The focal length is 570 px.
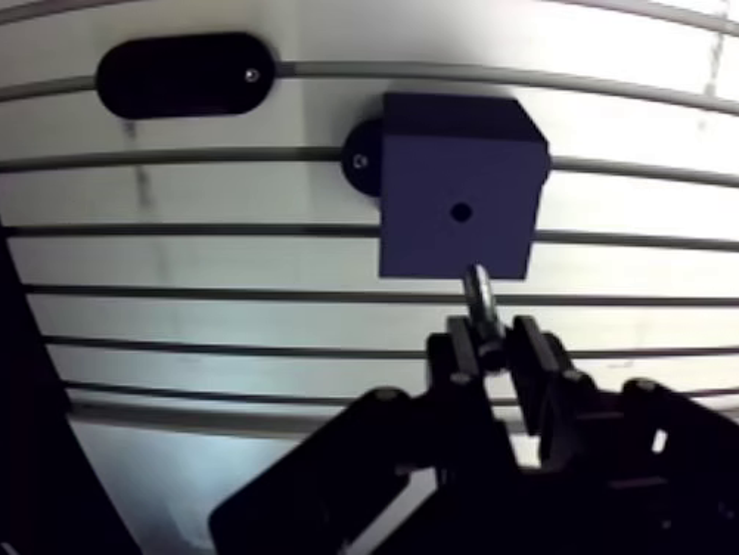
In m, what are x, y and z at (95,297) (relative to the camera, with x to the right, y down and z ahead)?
(-0.200, 0.014, 0.379)

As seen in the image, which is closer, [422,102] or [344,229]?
[422,102]

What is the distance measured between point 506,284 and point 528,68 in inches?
5.67

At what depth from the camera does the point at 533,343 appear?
0.154m

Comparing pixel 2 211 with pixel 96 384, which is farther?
pixel 96 384

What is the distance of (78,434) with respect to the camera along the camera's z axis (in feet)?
1.465

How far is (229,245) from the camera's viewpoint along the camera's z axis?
13.90 inches

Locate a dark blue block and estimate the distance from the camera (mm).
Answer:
[425, 179], 249 mm

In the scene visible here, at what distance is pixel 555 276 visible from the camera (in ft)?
1.190

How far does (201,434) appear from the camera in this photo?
440mm

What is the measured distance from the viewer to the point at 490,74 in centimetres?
29.3

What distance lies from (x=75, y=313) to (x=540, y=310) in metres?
0.341

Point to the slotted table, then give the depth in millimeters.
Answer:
(211,312), 384 millimeters

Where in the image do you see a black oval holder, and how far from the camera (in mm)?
(186,74), 279 mm

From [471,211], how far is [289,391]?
22.9cm

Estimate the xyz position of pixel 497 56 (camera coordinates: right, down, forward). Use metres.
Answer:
(0.068, -0.119, 0.282)

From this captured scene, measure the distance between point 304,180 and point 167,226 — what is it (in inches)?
3.91

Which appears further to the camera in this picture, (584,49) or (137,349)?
(137,349)

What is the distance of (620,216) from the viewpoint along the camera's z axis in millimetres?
335

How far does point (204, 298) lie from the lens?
37.8 cm
